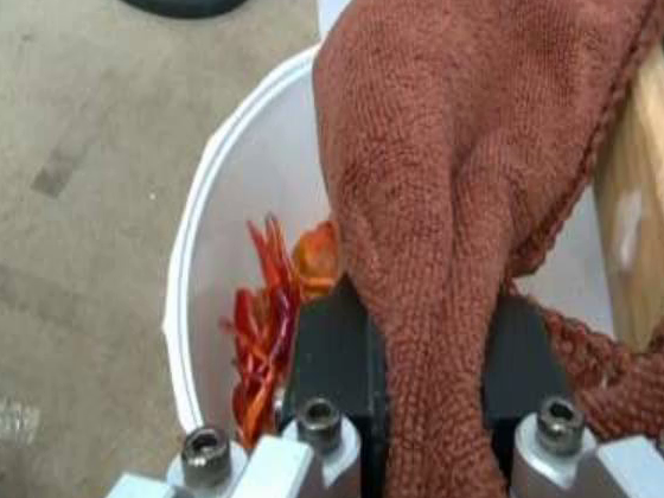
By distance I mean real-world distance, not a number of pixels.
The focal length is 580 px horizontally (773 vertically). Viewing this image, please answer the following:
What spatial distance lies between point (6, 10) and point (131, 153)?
1.394ft

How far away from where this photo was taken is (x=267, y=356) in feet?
0.892

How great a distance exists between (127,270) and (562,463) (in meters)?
0.978

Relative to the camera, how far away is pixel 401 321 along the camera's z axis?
4.16 inches

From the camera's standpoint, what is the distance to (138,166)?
110.9cm

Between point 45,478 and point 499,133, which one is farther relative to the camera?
point 45,478

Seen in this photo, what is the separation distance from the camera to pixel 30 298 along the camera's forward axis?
36.75 inches

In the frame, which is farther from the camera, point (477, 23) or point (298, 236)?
point (298, 236)

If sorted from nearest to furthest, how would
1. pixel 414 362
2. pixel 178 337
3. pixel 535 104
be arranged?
pixel 414 362 < pixel 535 104 < pixel 178 337

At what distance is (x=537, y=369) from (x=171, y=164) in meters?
1.090

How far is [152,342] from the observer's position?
926 millimetres

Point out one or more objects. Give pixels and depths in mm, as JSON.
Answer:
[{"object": "rust-red cloth", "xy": [453, 174], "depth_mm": 126}]

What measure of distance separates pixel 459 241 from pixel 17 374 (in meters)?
0.908

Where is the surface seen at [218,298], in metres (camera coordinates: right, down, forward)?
(-0.052, 0.017, 0.269)

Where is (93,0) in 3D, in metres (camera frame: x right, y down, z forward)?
(-0.538, -0.421, 1.340)

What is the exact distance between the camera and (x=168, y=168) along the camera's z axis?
1.119m

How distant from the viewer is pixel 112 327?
93.0 centimetres

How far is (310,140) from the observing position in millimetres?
300
